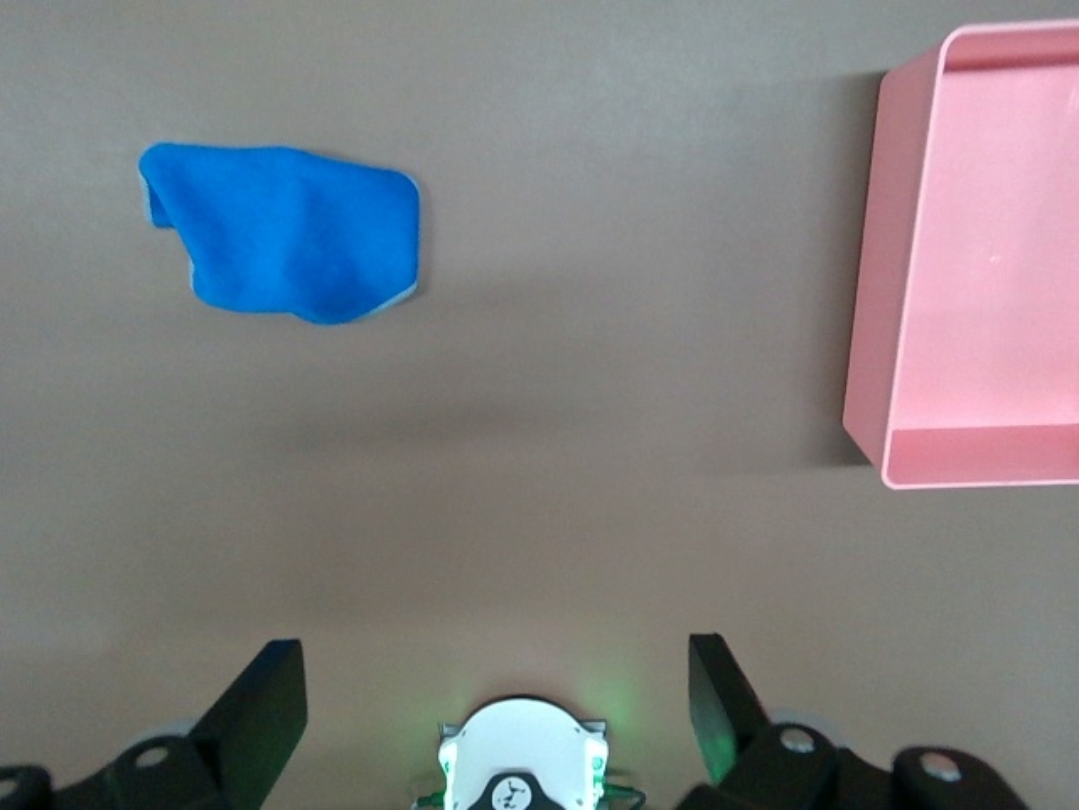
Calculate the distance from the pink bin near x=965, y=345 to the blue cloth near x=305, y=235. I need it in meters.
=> 0.569 m
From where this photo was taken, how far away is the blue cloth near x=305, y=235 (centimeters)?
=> The depth is 52.9 cm.
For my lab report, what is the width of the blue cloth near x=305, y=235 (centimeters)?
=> Probably around 13.0 cm.
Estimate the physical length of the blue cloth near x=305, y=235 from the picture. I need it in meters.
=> 0.192 m, roughly.
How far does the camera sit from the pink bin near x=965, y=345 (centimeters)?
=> Somewhere near 56.5 cm.
